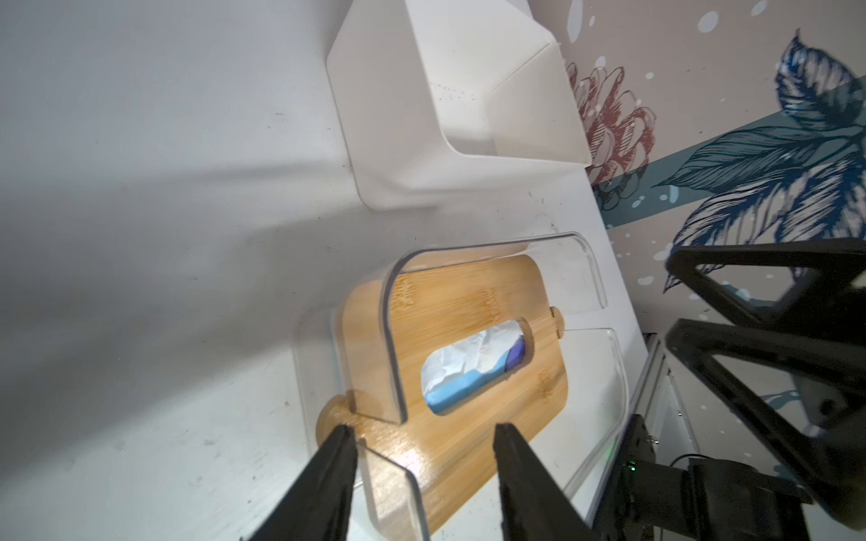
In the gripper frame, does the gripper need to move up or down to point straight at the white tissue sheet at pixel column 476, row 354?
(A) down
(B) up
A
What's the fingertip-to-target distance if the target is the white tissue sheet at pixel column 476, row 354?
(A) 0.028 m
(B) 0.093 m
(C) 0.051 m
B
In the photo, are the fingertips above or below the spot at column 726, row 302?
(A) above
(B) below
B
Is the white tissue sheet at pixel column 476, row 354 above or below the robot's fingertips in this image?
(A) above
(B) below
A
